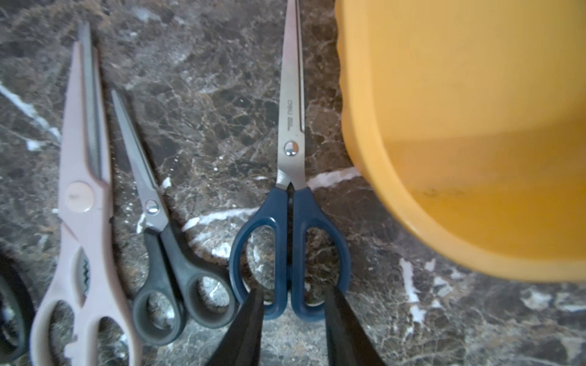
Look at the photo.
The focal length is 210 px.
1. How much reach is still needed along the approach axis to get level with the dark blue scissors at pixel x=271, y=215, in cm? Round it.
around 3 cm
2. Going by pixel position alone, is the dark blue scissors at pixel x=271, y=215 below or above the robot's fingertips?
above
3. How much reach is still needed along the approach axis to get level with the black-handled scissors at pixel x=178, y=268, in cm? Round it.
around 2 cm
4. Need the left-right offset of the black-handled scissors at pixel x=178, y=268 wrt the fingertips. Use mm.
left by 66 mm
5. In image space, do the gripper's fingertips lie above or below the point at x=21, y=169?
below
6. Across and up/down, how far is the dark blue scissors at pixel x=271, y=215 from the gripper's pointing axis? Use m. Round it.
left by 0.01 m, up by 0.02 m
